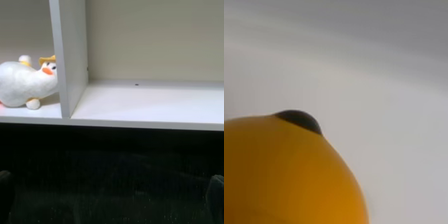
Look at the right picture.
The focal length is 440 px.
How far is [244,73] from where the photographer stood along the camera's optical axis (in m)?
0.219

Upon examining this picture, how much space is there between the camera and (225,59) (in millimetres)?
221

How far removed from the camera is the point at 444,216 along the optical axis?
207 millimetres

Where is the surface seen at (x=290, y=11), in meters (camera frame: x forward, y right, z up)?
(0.242, -0.025, 0.054)

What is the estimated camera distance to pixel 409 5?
258 millimetres

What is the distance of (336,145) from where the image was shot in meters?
0.211

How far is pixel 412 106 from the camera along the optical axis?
230 millimetres

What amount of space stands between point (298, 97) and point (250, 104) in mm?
24

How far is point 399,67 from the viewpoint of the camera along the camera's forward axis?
9.40 inches

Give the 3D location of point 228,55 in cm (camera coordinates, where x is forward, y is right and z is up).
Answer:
(22.2, -5.5, 2.9)

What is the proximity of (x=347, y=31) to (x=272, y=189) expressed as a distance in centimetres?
18.1

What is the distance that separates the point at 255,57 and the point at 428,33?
9.2 cm

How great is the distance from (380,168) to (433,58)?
2.71 inches

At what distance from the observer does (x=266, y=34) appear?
0.763 ft

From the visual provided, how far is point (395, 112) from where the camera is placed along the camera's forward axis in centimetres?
22.7

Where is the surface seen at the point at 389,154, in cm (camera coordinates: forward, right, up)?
(21.5, 2.4, -2.0)
